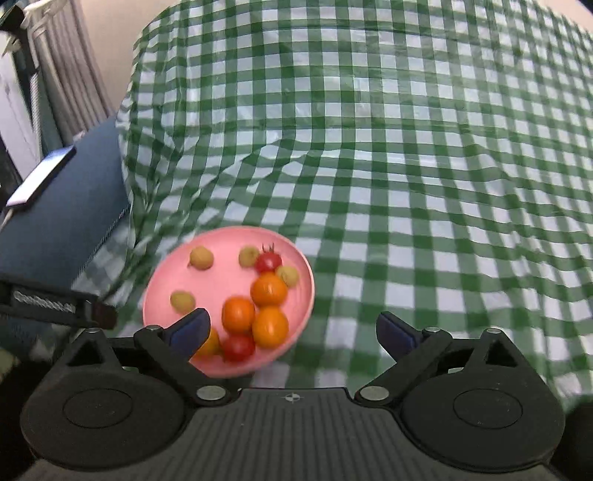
### Looking at this photo, is the pink plate at <222, 274> or the surface at <482, 360> farther from where the picture was taken?
The pink plate at <222, 274>.

### Distance of the surface at <142, 350> from the lens?
7.4 centimeters.

### The surface at <98, 47> farther than the surface at <136, 287> by?
30.3 centimeters.

### Estimate, in the real 3D scene, the distance from the dark blue cushion at <63, 214> to the pink plate at <222, 274>.
25.4 centimeters.

### Is the surface at <291, 289> more remote from the camera than the surface at <483, 60>? Write 1 for yes and 0 for no.
0

